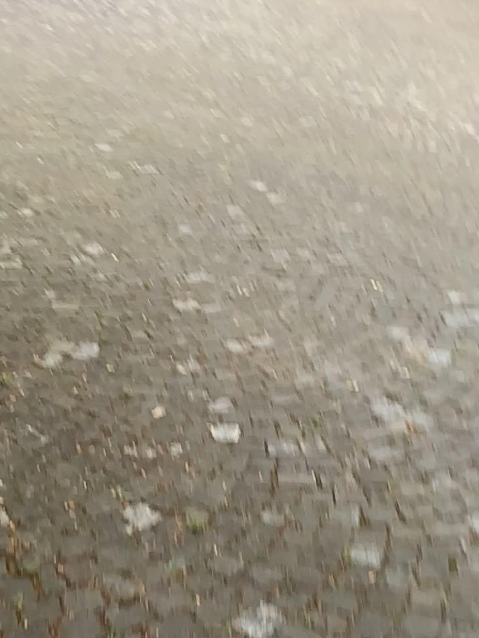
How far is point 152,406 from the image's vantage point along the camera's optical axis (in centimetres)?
349

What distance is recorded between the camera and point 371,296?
4576 mm

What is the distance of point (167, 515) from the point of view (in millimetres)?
2912

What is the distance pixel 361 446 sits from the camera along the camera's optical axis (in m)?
3.32

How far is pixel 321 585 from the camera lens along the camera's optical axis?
2657 mm

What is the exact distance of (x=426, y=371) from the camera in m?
3.88

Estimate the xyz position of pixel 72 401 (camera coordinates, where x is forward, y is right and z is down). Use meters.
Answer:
(3.50, -0.55, 0.27)

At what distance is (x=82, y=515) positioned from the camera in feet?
9.48

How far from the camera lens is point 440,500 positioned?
3.05 metres

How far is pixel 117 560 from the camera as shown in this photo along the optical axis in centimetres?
271
